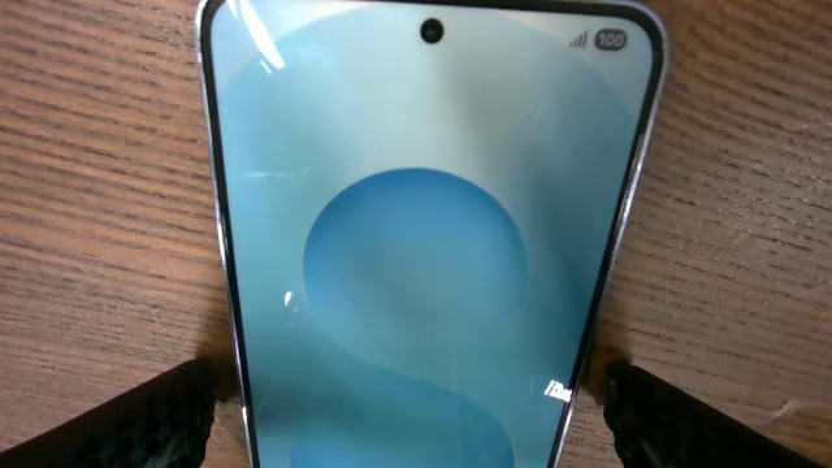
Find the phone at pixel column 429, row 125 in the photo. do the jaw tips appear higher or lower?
Lower
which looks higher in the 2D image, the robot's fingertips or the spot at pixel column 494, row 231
The spot at pixel column 494, row 231
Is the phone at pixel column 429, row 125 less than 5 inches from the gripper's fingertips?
Yes
